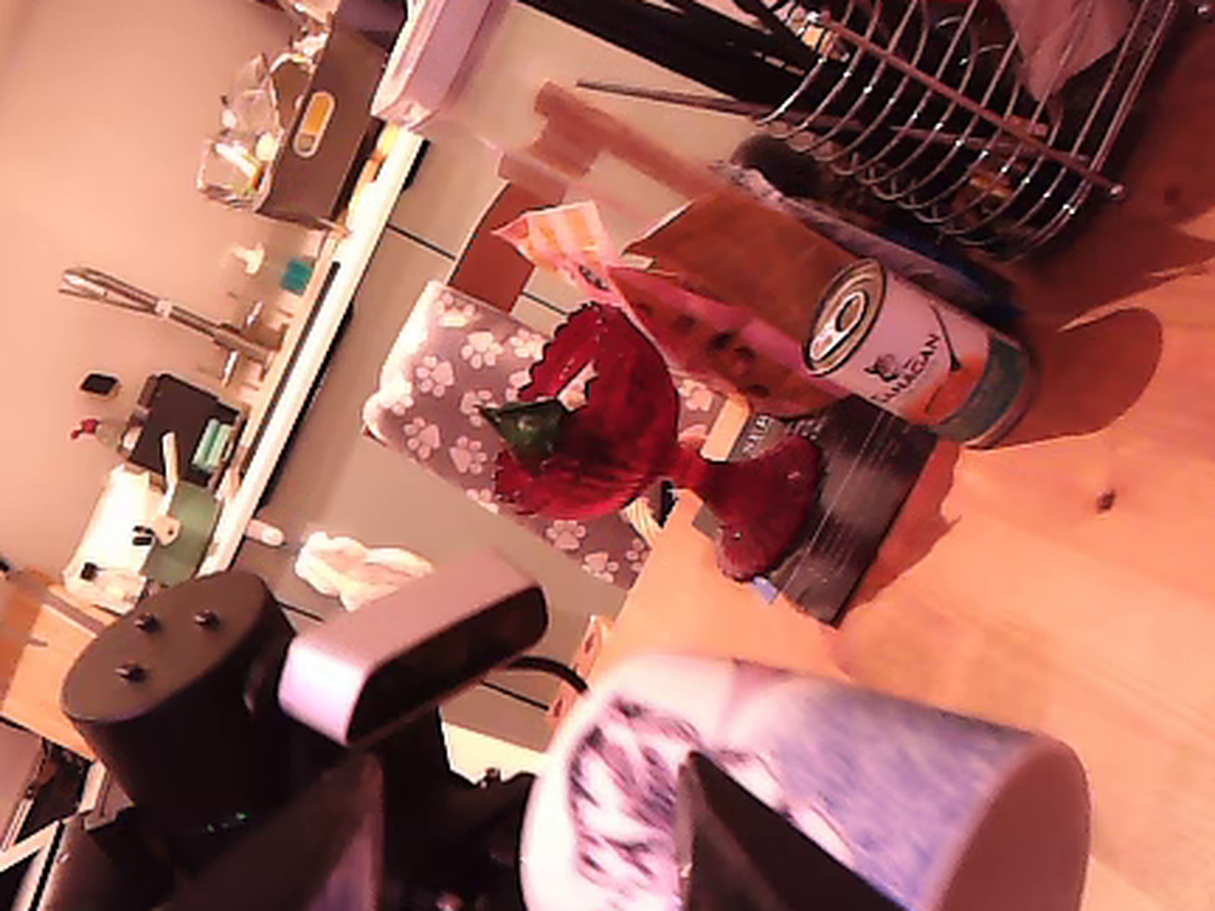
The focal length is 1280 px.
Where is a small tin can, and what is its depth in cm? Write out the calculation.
Pixel: (892, 344)
Edges: (816, 306), (1025, 403)
Size in the image = sqrt((1025 - 816)^2 + (403 - 306)^2) = 230 px
Physical size ≈ 10.0 cm
Depth = focal length * physical size / size in the image = 1280 * 10.0 / 230 = 55.7 cm
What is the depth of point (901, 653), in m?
0.58
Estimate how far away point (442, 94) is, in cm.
61.1
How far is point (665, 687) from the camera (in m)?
0.23
